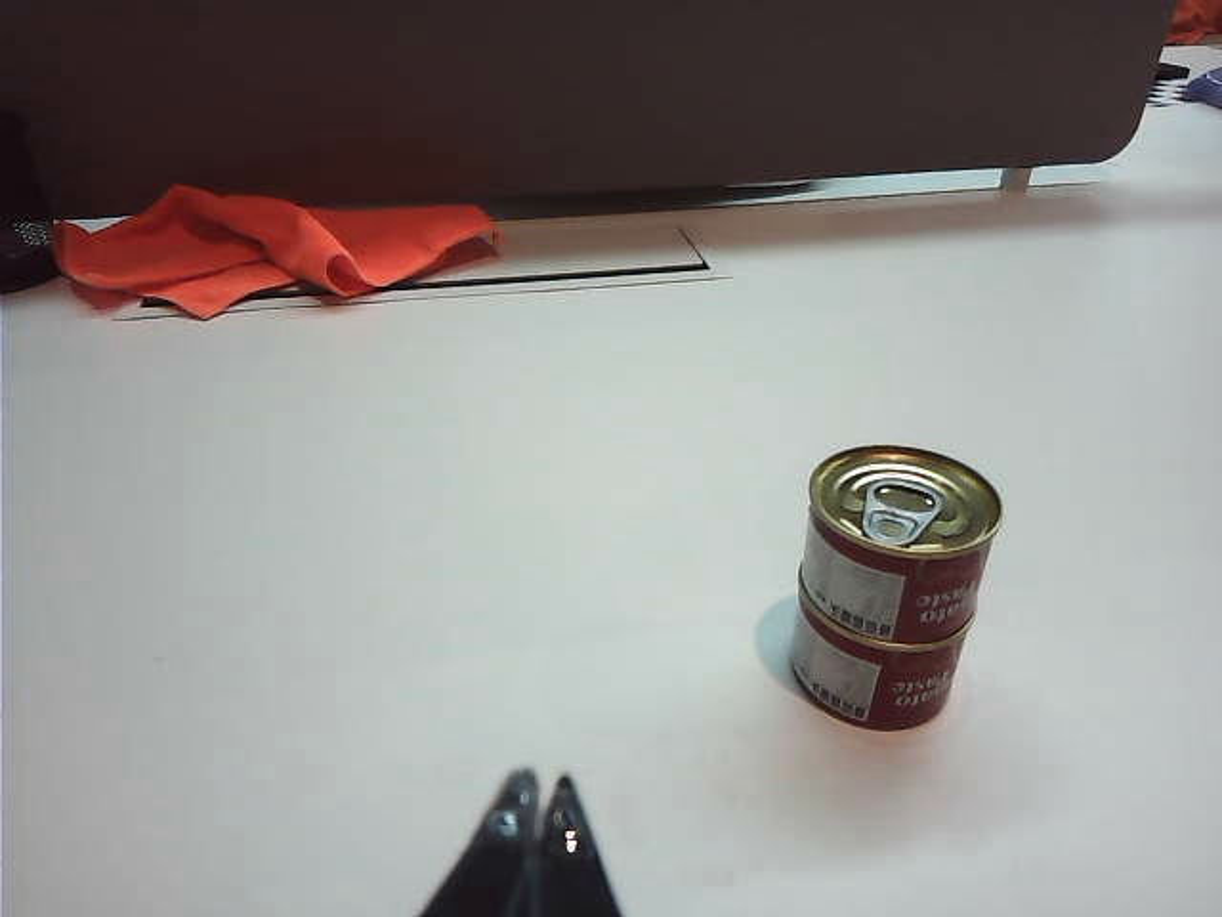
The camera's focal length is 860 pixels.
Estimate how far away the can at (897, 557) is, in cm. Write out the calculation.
Real size: about 5.7 cm
Endpoints: (887, 639), (911, 450)
Apparent size = sqrt((911 - 887)^2 + (639 - 450)^2) = 191 px
Distance = focal length * real size / apparent size = 860 * 5.7 / 191 = 25.7 cm
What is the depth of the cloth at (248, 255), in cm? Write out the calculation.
Real size: about 26.6 cm
Endpoints: (53, 242), (428, 268)
Apparent size = sqrt((428 - 53)^2 + (268 - 242)^2) = 376 px
Distance = focal length * real size / apparent size = 860 * 26.6 / 376 = 60.8 cm
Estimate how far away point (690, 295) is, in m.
0.578
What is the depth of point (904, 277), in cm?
60.0
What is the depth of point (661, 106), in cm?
66.9
